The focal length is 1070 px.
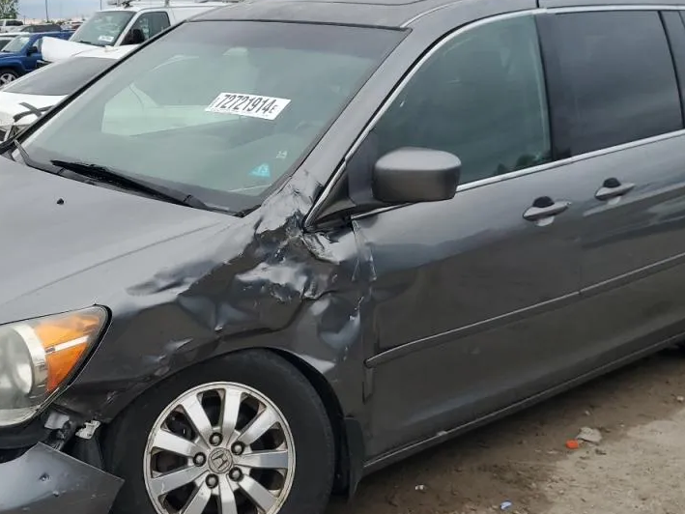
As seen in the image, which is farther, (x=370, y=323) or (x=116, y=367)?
(x=370, y=323)

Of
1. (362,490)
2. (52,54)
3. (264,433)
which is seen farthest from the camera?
(52,54)

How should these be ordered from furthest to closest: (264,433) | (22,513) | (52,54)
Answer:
(52,54), (264,433), (22,513)

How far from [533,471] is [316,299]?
1.40 meters

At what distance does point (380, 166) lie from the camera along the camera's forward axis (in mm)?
3340

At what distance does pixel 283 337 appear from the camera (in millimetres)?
3164

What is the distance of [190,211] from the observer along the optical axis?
3.26 m

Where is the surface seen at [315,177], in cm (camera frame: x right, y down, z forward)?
(-9, -25, 335)

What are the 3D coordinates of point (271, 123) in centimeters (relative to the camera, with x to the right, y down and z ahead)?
(-24, -45, 362)

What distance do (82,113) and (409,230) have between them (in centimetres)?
155

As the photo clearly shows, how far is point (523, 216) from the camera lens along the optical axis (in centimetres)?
388

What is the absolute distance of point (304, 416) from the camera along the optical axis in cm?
321

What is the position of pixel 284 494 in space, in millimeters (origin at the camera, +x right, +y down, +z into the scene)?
(-175, 717, 3209)

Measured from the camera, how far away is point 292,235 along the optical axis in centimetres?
324

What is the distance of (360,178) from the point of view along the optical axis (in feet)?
11.2

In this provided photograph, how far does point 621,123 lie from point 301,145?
157 centimetres

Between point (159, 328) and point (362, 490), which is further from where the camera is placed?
point (362, 490)

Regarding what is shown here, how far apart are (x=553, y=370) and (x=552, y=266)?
1.46 ft

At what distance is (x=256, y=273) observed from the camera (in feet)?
10.2

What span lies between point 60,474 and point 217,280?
693 mm

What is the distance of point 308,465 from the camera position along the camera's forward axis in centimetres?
325

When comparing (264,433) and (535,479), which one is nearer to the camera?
(264,433)

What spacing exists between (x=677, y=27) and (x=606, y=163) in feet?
3.24
